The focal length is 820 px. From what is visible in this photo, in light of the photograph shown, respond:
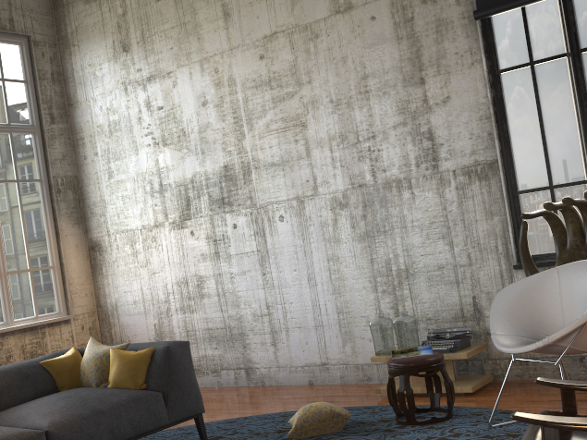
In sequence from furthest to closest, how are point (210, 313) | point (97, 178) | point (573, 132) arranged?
point (97, 178), point (210, 313), point (573, 132)

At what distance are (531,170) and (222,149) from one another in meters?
3.22

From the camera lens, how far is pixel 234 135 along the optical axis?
855cm

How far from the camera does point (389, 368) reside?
607 cm

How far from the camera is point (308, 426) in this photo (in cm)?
599

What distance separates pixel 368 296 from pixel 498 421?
2285mm

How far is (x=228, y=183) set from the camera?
8628 mm

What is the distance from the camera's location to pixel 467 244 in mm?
7229

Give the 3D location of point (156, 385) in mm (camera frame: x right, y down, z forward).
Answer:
(-1001, 1215, 5927)

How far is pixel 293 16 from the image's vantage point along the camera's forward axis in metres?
8.07

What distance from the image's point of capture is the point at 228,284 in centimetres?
871

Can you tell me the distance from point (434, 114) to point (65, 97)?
15.9 ft

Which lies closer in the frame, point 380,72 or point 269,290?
point 380,72

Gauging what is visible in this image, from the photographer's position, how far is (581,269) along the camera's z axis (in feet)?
18.4

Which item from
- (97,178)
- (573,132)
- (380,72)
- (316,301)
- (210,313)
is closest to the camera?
(573,132)

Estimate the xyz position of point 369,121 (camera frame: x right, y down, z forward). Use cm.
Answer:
(70, -91, 768)

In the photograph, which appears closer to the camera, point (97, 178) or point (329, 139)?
point (329, 139)

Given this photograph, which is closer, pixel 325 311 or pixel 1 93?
pixel 325 311

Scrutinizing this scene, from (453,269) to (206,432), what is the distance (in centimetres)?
257

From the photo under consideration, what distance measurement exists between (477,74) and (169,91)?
11.5 ft

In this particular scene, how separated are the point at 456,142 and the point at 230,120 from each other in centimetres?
249

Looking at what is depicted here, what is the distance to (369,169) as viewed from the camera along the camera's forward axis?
7.71m

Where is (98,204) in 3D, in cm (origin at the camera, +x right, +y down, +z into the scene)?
(-235, -18, 974)
